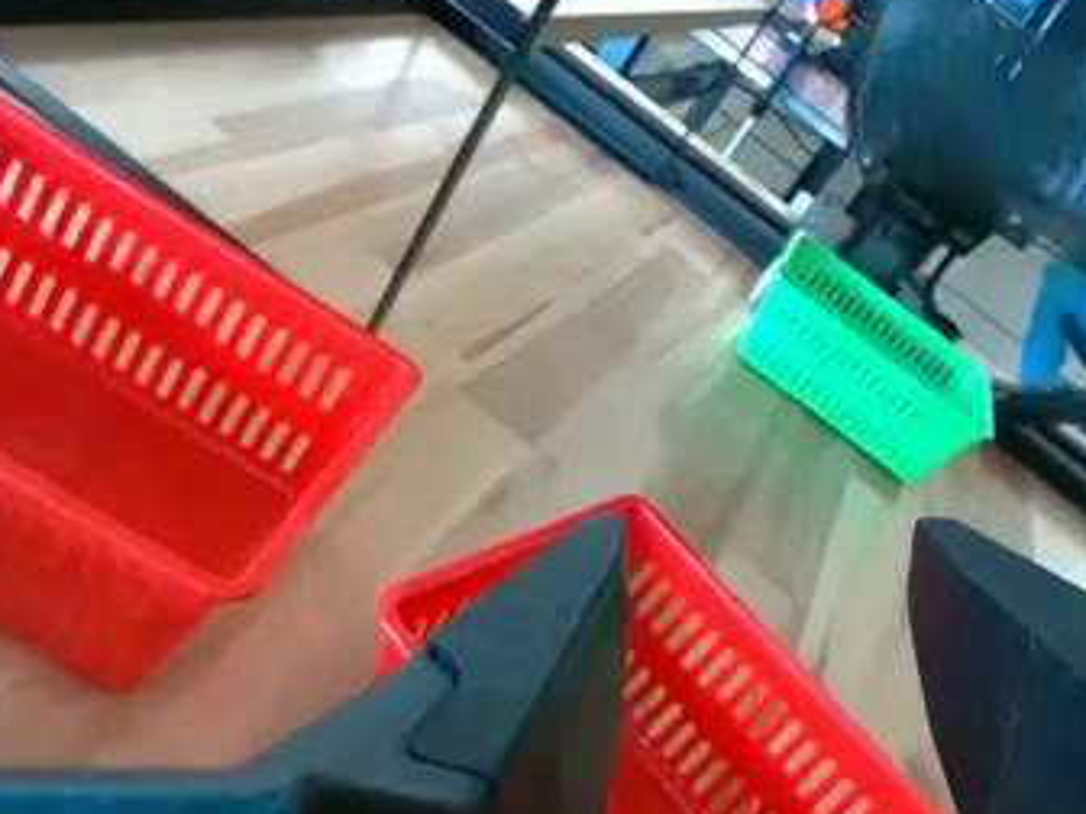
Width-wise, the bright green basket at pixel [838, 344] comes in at 147 millimetres.
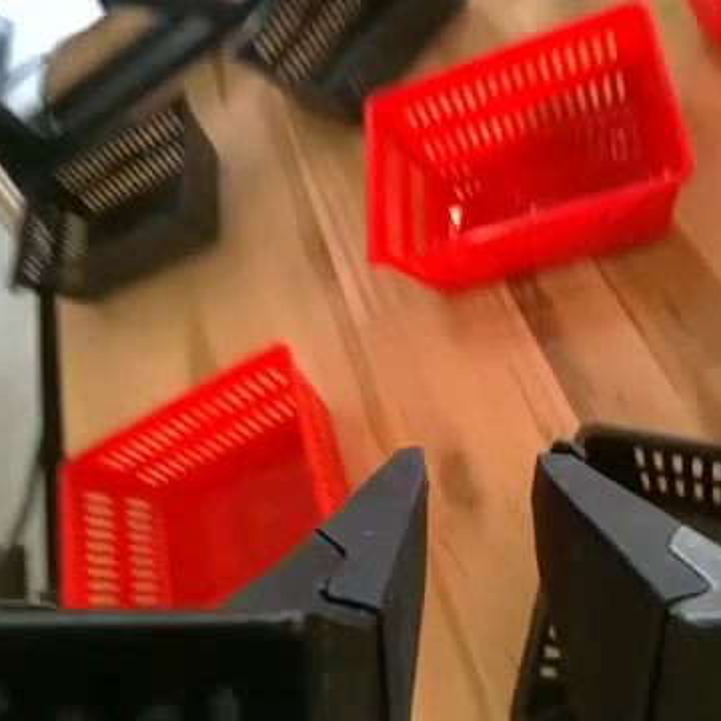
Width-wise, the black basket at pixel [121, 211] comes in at 159 millimetres.
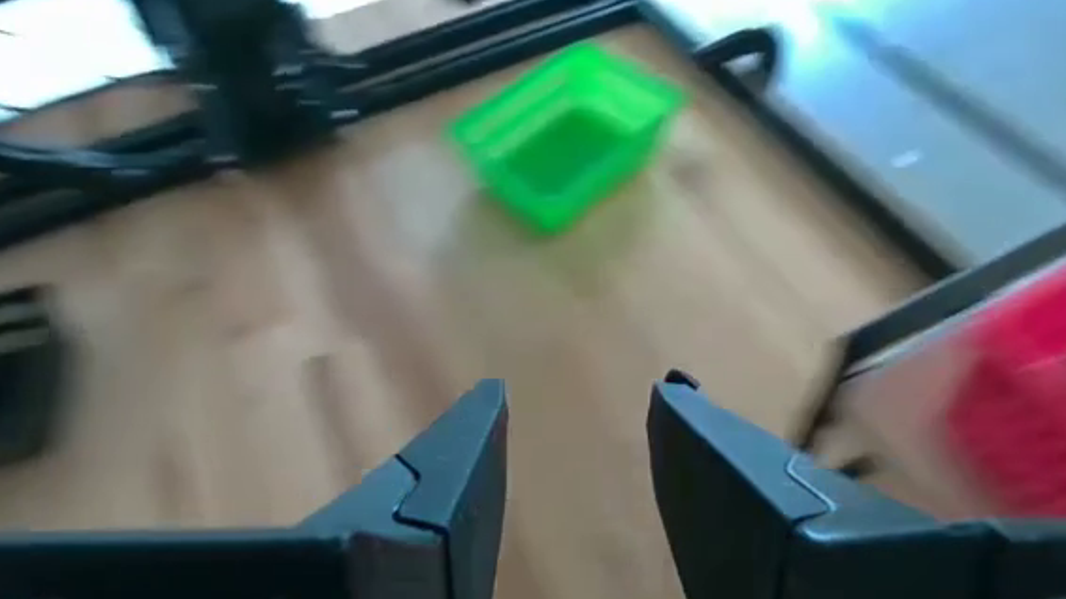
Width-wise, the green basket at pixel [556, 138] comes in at 155 millimetres.
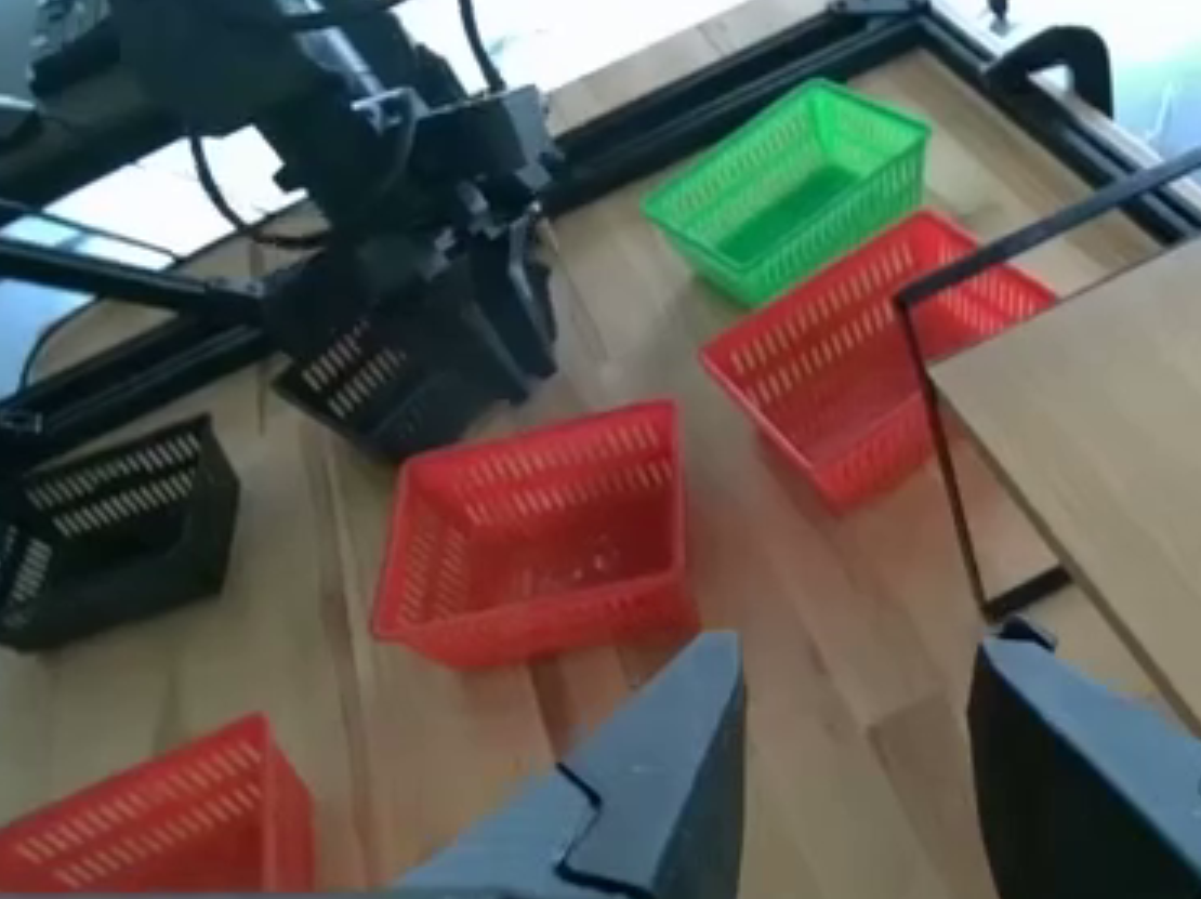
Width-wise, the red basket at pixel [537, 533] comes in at 155 millimetres.
